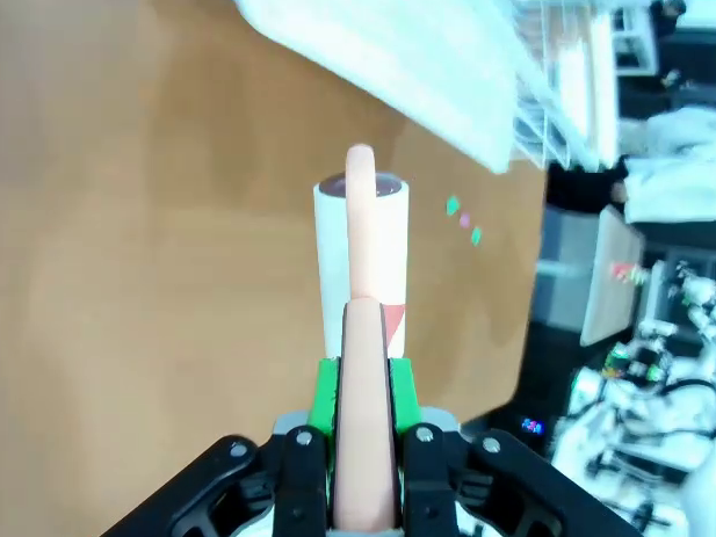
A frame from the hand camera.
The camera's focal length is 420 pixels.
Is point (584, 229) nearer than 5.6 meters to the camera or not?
Yes.
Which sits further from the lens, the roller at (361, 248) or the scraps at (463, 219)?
The scraps.
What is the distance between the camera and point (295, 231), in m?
Approximately 0.469 meters.
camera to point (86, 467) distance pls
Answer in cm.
Approximately 32.3 centimeters.
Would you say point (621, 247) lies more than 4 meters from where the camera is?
No.
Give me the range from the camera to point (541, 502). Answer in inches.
Approximately 3.1 inches.
